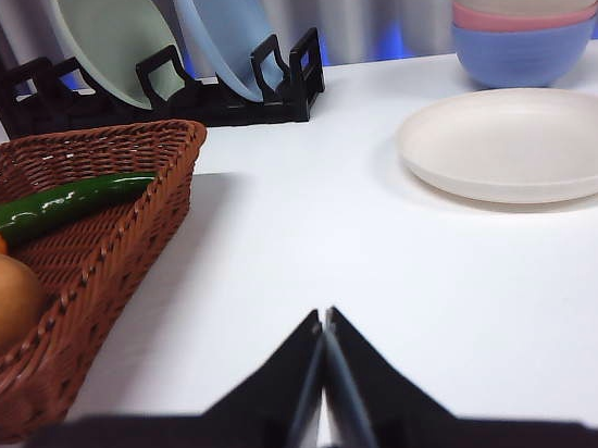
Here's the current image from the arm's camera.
Out of point (90, 100) and point (569, 5), which one is the farther away? Answer: point (90, 100)
At which pixel can you see a cream plate, and how far away, in cm? (Use "can't see it" if it's out of view.) Answer: (528, 142), 43 centimetres
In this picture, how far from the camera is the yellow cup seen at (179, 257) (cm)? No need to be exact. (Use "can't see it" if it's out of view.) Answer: can't see it
